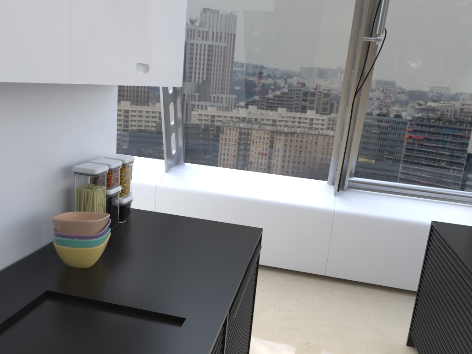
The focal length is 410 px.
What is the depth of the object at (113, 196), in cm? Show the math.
Edge pixels: (112, 154), (112, 229)
Real size ≈ 34.5 cm
Size in the image = 229 − 154 = 75 px
Depth = focal length × real size ÷ size in the image = 410 × 34.5 ÷ 75 = 188.6 cm
